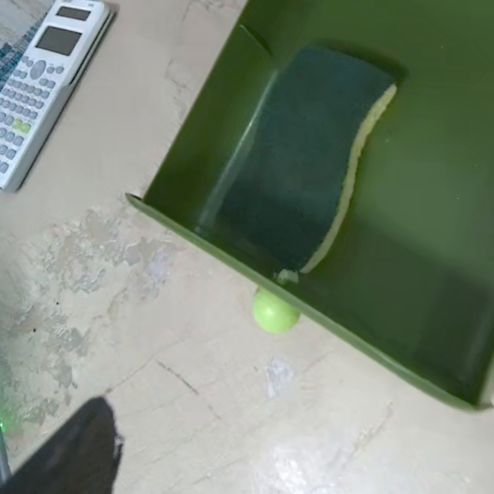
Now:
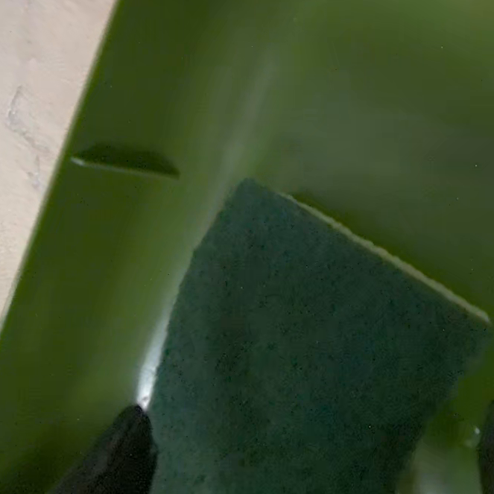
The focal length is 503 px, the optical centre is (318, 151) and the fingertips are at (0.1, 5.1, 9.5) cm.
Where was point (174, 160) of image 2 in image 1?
[271, 47]
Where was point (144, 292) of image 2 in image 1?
[249, 100]
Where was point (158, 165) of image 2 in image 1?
[266, 46]
